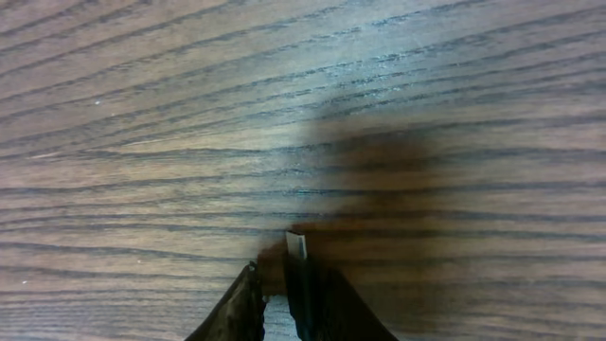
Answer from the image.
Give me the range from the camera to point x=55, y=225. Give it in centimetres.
Somewhere near 11.4cm.
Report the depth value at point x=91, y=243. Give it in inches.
4.4in from the camera.
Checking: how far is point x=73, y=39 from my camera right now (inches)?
The depth is 4.1in.
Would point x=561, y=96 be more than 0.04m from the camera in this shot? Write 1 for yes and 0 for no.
1
